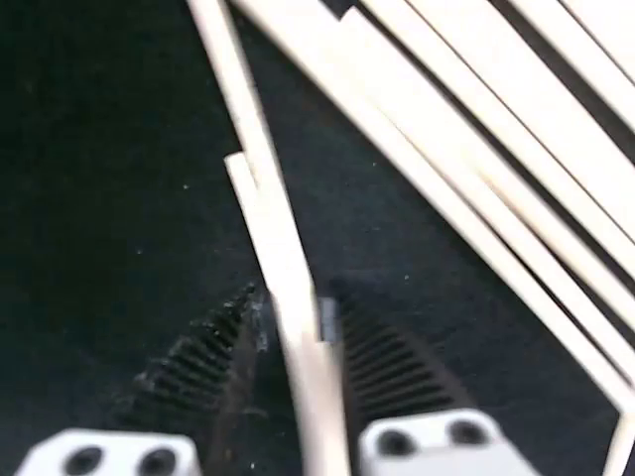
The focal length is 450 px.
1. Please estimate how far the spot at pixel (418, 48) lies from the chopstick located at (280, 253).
5.8 cm
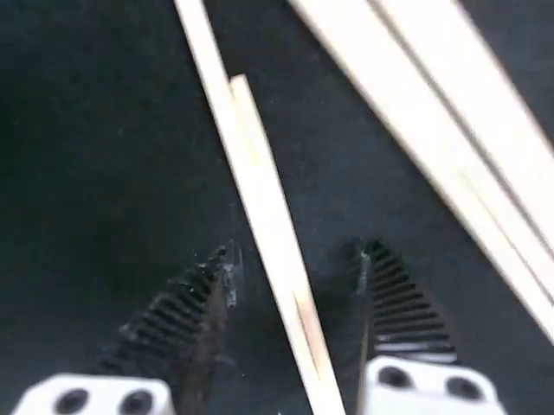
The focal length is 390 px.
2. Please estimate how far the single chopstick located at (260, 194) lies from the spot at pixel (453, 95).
6.0 cm
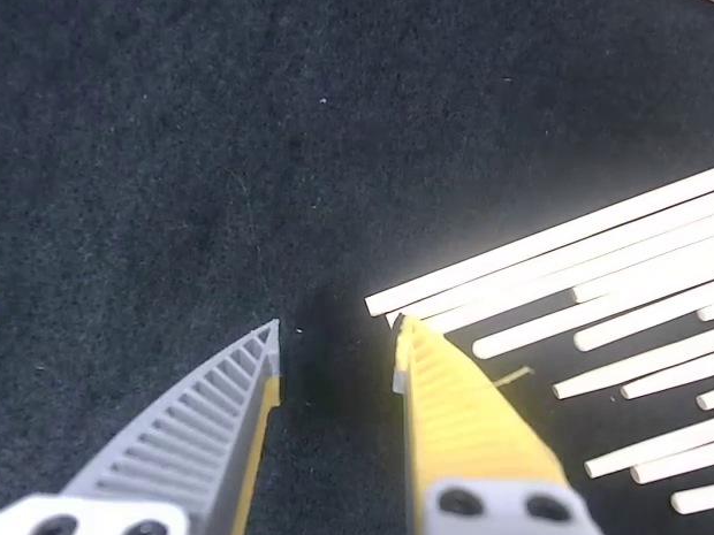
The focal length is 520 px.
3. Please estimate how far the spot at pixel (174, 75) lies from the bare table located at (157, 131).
1.5 cm
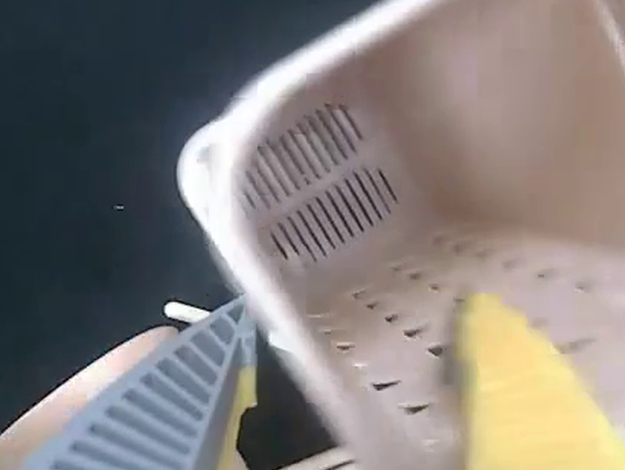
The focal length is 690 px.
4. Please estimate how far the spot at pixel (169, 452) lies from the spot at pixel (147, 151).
16.4 cm
